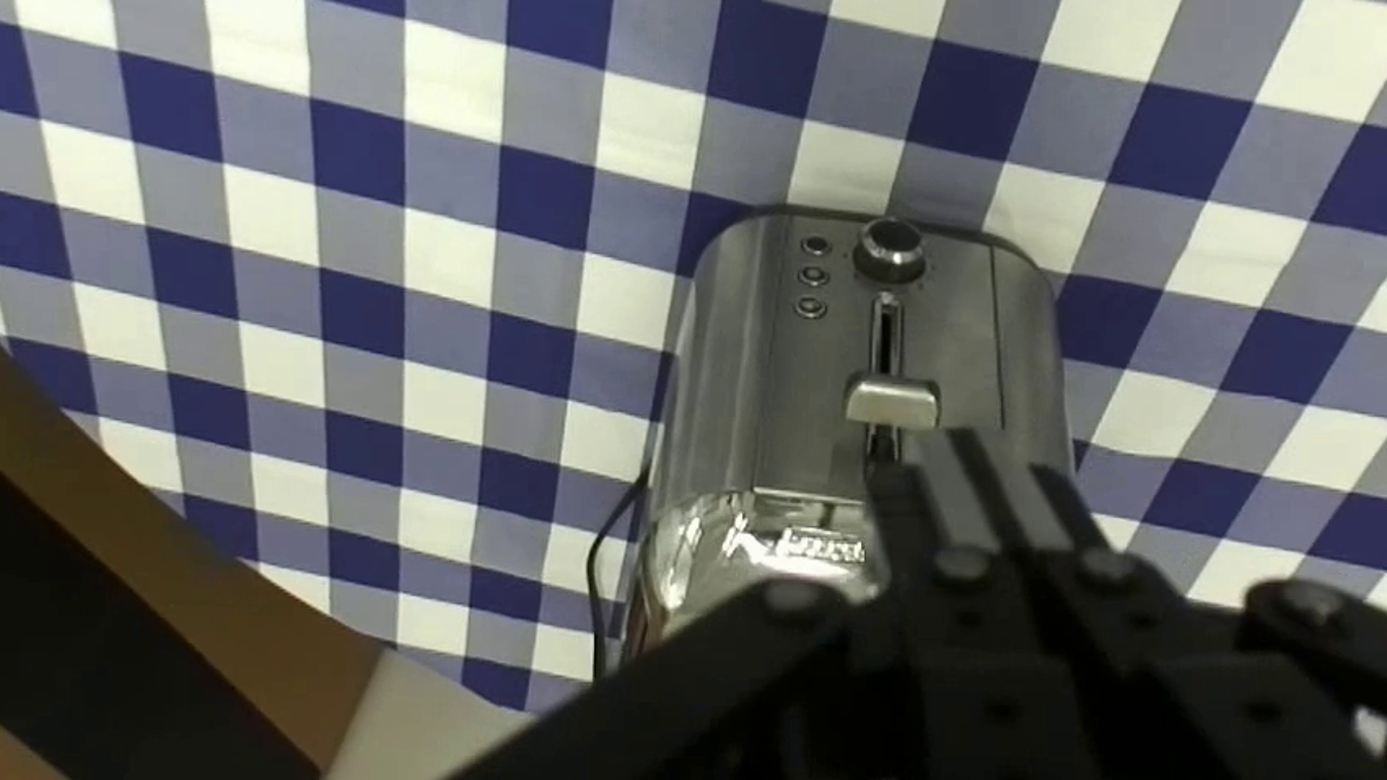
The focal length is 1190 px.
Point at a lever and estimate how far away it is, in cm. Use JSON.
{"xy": [894, 404], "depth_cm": 36.7}
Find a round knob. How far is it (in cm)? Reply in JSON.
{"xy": [889, 248], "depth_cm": 43.9}
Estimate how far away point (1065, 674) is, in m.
0.103
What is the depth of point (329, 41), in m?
0.474
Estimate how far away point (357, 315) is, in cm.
56.1
